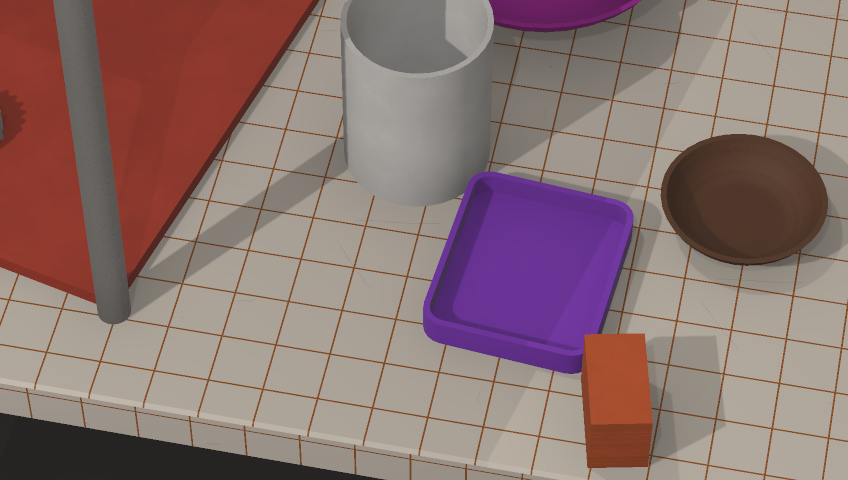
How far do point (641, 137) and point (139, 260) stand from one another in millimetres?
272

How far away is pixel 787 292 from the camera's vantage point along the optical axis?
145.5 cm

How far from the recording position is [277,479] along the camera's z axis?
88.03 inches

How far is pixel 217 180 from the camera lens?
4.919 feet

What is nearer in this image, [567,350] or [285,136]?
[567,350]

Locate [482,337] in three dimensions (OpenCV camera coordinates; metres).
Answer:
(0.029, 0.048, 1.421)

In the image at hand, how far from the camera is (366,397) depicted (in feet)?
4.642

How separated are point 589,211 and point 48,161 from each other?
28.0 centimetres

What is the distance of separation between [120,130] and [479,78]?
0.201 m

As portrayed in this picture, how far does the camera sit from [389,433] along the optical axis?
1.402 meters

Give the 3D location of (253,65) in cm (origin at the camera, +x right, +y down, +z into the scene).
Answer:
(-9.1, -9.3, 153.8)

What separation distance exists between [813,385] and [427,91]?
238 millimetres

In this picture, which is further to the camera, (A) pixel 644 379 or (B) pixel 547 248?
(B) pixel 547 248

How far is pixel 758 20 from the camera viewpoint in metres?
1.570

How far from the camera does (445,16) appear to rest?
1.479 metres

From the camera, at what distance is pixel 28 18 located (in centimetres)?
155.8

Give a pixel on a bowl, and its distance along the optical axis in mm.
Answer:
(744, 199), 1487 mm

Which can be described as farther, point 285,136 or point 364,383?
point 285,136
